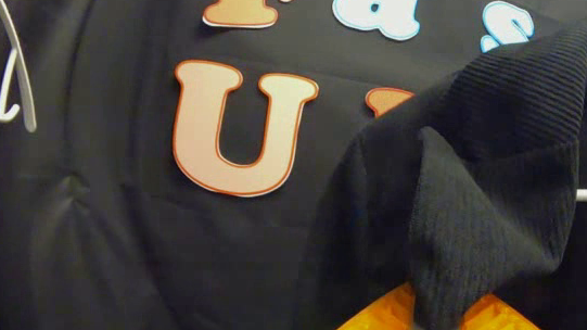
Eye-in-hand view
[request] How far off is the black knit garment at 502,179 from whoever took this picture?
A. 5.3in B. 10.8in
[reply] A.
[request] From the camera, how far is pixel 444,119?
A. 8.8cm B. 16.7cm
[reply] B.
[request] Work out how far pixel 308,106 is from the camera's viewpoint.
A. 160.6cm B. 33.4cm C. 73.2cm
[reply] C.
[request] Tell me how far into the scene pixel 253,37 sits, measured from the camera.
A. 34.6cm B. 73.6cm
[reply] B.
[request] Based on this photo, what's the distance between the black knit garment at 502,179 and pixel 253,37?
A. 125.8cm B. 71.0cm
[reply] B.
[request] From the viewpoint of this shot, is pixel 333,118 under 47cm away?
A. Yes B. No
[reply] B.
